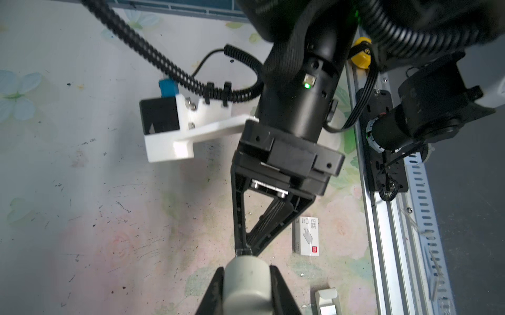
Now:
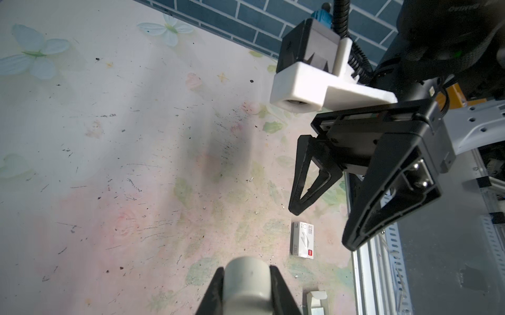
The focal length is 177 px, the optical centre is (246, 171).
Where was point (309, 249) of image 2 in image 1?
[313, 245]
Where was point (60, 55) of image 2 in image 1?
[35, 90]
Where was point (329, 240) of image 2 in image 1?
[339, 230]
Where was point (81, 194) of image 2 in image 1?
[78, 224]
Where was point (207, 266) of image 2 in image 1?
[204, 276]
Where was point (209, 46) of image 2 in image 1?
[178, 33]
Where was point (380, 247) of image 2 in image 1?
[407, 229]
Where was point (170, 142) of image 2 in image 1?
hidden
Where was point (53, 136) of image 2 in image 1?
[45, 174]
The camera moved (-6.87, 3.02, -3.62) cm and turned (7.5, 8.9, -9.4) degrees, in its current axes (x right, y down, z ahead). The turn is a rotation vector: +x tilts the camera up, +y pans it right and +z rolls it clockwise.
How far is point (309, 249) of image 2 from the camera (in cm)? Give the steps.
Same point in image 1: (313, 245)
Lens distortion: small, but non-square pixels can throw off triangulation
Estimated depth: about 30.4 cm
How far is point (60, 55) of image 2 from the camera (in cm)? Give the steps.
Same point in image 1: (35, 90)
Lens distortion: small, but non-square pixels can throw off triangulation
Estimated depth: about 30.5 cm
